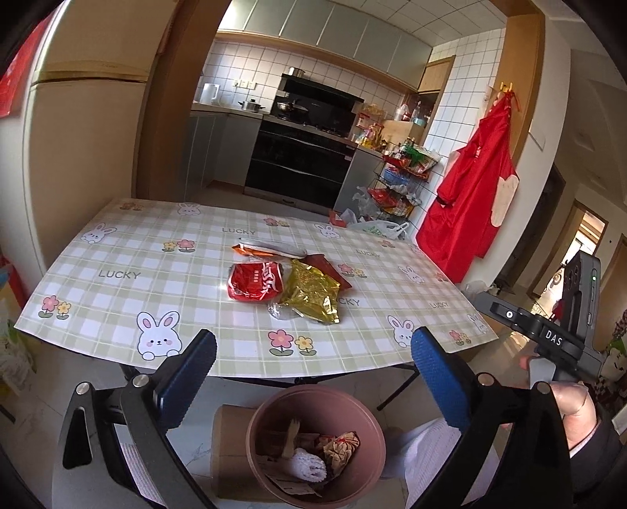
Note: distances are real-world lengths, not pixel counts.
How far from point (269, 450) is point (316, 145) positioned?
2194mm

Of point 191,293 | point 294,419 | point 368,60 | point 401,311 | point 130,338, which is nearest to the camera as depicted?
point 130,338

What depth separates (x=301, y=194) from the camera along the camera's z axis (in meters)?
2.29

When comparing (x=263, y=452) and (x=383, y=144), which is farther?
(x=383, y=144)

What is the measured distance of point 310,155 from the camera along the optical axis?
6.825ft

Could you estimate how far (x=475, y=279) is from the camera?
1.16 m

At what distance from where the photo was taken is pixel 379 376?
3.147 ft

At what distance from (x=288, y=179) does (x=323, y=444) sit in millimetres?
2138

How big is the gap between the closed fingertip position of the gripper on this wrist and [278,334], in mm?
277

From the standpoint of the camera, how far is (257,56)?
1.88 metres

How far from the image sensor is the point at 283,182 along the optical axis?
221.3 centimetres

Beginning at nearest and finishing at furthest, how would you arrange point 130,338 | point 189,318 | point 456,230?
point 130,338 → point 189,318 → point 456,230

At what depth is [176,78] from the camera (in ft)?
1.96

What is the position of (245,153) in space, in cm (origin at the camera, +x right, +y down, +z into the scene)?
(-61.2, -98.3, 201.1)

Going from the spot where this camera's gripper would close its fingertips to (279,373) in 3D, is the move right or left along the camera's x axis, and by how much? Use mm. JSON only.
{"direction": "left", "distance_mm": 47}

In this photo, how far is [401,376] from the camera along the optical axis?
986 mm

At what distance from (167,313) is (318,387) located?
1.033 feet

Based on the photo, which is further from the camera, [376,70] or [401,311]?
[376,70]

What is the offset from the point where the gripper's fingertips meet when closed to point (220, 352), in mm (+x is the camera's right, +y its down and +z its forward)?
(-134, 100, 186)

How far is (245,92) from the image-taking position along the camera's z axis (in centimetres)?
210.2

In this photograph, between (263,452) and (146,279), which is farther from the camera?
(263,452)

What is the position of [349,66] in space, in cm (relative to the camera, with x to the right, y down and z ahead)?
(40.1, -206.3, 192.7)

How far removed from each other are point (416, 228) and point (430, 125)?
0.96 meters

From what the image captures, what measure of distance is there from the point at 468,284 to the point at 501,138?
80.1 cm

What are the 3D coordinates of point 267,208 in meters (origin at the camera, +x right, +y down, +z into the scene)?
(-0.395, -0.461, 2.105)

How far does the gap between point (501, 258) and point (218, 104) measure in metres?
2.93

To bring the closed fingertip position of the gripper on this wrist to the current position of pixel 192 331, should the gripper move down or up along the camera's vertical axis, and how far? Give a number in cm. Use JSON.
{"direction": "down", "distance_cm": 7.5}
